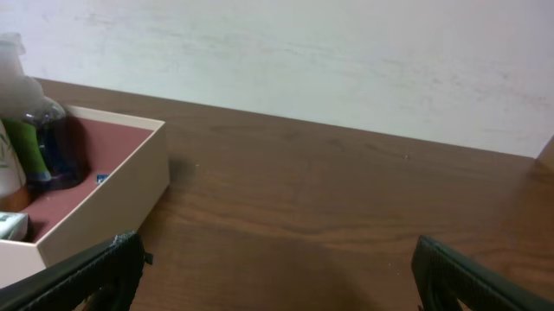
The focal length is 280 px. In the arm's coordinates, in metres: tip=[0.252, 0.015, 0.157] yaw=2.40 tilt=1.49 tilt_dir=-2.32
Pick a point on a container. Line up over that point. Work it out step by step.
Container: at (112, 203)
Going straight down, the gripper lands: below the image
Offset right in the image: about -0.139 m
Offset up in the image: about 0.131 m
Image right, in the arm's axes = (cos(yaw), sin(yaw)) = (cos(2.40), sin(2.40)) = (-0.737, 0.675)
Image up, in the arm's axes = (-sin(yaw), cos(yaw)) = (-0.675, -0.737)
Move = offset right * image right + offset up * image up = -0.139 * (-0.737, 0.675) + 0.131 * (-0.675, -0.737) = (0.014, -0.190) m
Goal = tip + move = (0.252, 0.015) + (0.014, -0.190) = (0.266, -0.175) m
Distance to move = sqrt(0.014^2 + (-0.190)^2) = 0.191 m
Lined up already (within 0.02 m)? 0.191 >= 0.02, so no
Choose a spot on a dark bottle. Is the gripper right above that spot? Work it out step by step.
Dark bottle: at (54, 148)
Going straight down, the gripper lands: below the image
Offset right in the image: about -0.243 m
Offset up in the image: about 0.210 m
Image right, in the arm's axes = (cos(yaw), sin(yaw)) = (cos(2.40), sin(2.40)) = (-0.737, 0.675)
Image up, in the arm's axes = (-sin(yaw), cos(yaw)) = (-0.675, -0.737)
Move = offset right * image right + offset up * image up = -0.243 * (-0.737, 0.675) + 0.210 * (-0.675, -0.737) = (0.037, -0.319) m
Goal = tip + move = (0.252, 0.015) + (0.037, -0.319) = (0.289, -0.304) m
Distance to move = sqrt(0.037^2 + (-0.319)^2) = 0.321 m
Lined up (within 0.02 m)? 0.321 >= 0.02, so no
